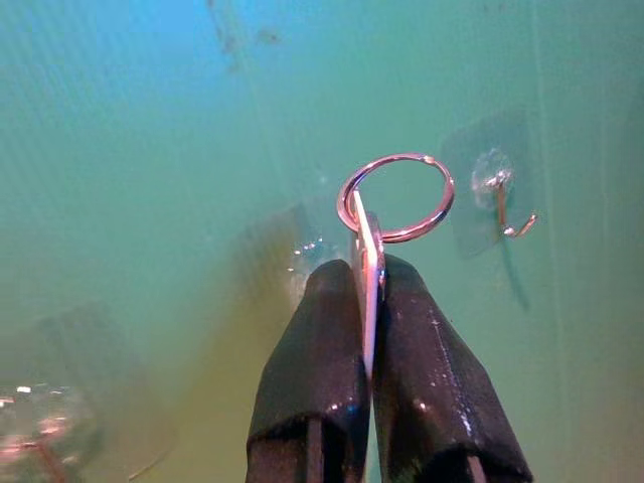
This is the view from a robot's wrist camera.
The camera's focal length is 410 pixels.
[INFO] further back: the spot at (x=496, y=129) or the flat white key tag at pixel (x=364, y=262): The spot at (x=496, y=129).
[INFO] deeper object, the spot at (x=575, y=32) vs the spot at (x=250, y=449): The spot at (x=575, y=32).
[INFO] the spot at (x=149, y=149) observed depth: 11.3 cm.
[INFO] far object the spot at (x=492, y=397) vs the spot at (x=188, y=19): The spot at (x=188, y=19).
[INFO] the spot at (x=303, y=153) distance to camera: 13.6 cm.
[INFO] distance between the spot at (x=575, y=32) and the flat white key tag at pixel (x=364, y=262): 19.6 cm.
